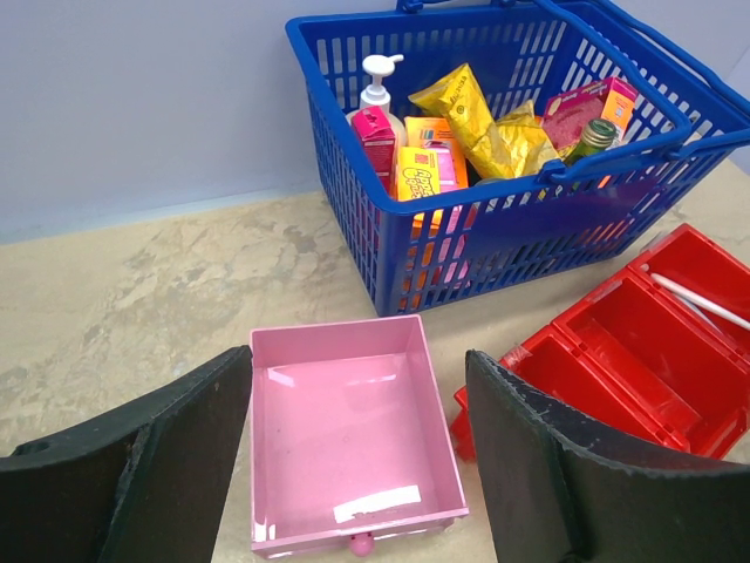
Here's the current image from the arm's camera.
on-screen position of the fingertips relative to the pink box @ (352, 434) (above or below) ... above
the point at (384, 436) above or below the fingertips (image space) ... below
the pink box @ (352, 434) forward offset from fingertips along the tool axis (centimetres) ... 9.3
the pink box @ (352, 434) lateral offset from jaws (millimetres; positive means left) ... 18
